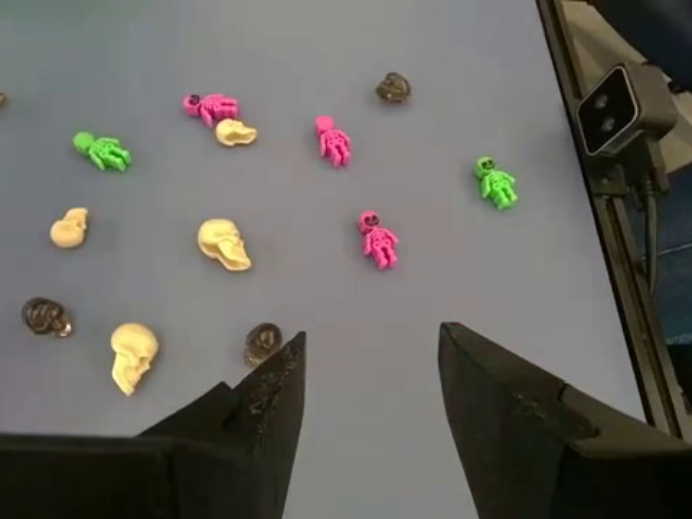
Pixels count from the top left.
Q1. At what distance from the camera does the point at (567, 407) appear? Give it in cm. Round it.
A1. The camera is 7 centimeters from the point at (567, 407).

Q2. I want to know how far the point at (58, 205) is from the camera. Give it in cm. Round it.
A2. Looks like 26 centimeters.

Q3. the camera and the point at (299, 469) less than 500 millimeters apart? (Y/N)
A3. Y

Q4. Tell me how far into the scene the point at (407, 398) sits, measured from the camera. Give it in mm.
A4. Depth: 242 millimeters.

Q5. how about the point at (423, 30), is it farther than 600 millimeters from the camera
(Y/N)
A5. N

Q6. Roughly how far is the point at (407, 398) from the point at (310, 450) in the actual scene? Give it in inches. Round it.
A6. Close to 2 inches.

